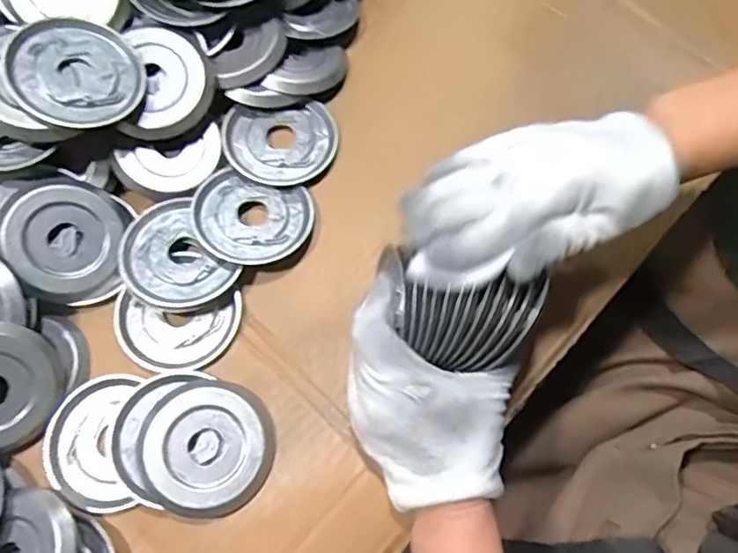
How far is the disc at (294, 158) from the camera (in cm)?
44.4
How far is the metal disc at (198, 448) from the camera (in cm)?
37.9
